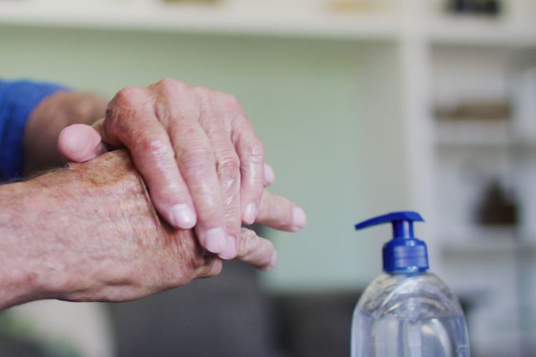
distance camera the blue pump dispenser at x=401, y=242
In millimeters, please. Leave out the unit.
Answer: 854
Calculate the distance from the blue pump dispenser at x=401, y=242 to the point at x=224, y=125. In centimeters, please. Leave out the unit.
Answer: 18.8
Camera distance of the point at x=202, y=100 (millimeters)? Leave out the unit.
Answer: 978
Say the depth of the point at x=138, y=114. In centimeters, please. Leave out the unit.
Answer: 94.5
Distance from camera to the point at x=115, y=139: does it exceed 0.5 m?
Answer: Yes.
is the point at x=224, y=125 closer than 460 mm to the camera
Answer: No.
